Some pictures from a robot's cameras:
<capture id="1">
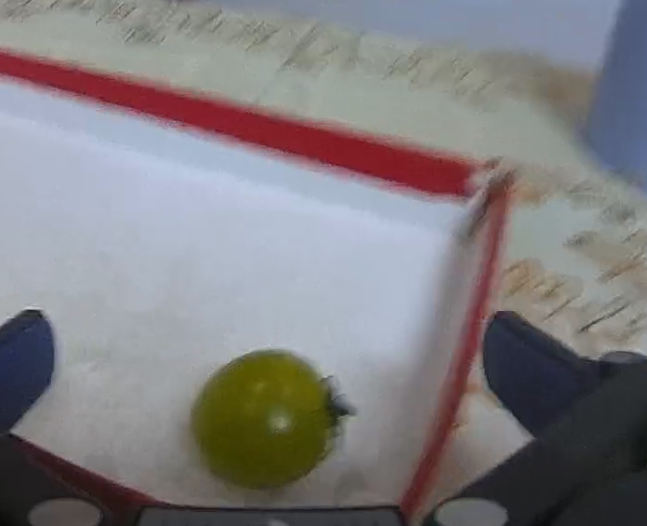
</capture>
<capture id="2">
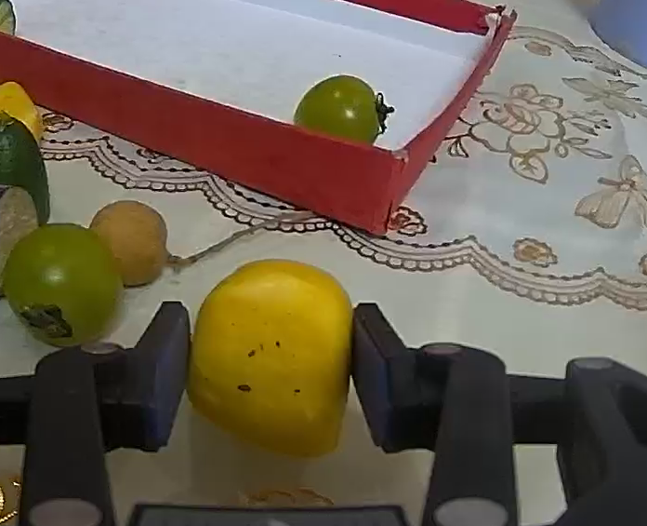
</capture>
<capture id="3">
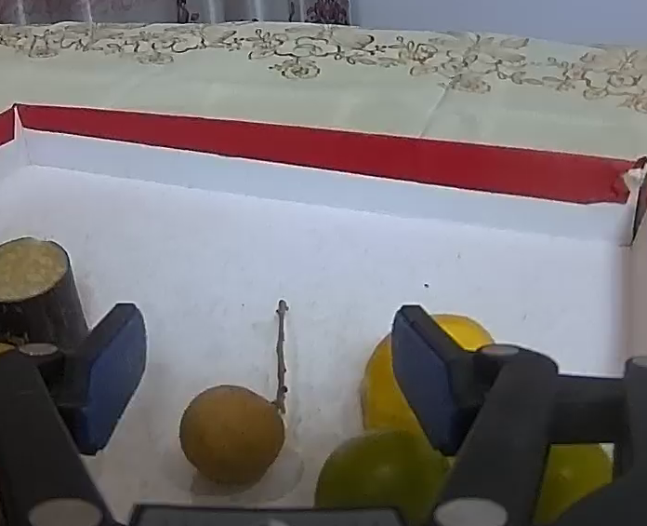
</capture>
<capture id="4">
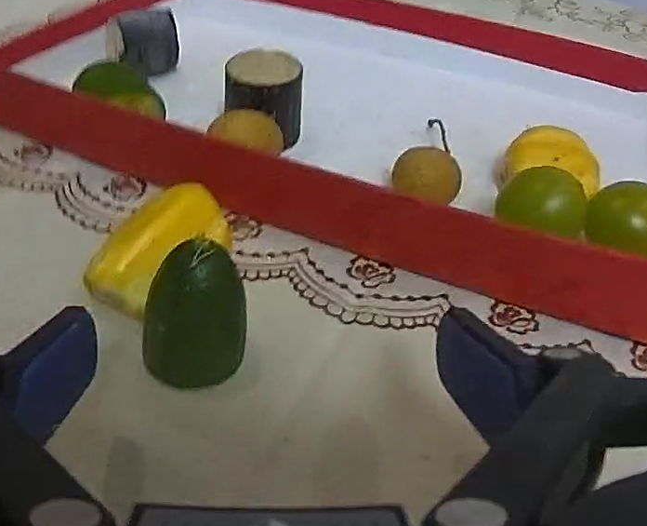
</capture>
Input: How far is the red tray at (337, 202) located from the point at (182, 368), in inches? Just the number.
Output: 3.3
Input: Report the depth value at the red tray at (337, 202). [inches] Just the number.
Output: 9.4
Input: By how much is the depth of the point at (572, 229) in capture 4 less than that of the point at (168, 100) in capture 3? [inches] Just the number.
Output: 7.8
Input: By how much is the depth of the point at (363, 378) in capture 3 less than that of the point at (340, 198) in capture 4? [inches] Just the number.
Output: 1.5
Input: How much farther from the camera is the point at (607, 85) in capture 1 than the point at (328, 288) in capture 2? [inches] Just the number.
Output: 9.9
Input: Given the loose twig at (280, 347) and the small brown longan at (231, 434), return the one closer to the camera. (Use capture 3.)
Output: small brown longan
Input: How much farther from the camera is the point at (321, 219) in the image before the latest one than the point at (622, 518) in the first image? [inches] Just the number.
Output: 9.3
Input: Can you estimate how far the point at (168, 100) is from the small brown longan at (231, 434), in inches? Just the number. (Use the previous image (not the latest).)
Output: 12.3
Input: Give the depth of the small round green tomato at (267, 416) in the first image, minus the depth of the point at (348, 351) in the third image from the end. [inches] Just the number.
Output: 0.8
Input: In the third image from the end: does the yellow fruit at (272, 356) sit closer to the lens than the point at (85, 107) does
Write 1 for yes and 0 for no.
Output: 1
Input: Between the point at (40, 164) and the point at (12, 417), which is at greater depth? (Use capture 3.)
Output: point at (40, 164)
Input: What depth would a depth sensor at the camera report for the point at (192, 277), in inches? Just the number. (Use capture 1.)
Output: 9.7
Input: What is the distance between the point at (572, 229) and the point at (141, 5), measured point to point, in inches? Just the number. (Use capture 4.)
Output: 11.2
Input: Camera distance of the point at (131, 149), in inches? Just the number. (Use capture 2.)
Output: 11.1
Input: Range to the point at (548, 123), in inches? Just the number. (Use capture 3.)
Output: 15.0
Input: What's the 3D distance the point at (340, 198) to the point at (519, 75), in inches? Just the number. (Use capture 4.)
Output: 7.4
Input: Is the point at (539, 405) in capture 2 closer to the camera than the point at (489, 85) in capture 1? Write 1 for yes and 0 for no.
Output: 1
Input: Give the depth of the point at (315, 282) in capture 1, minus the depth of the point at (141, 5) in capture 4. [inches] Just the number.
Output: -5.2
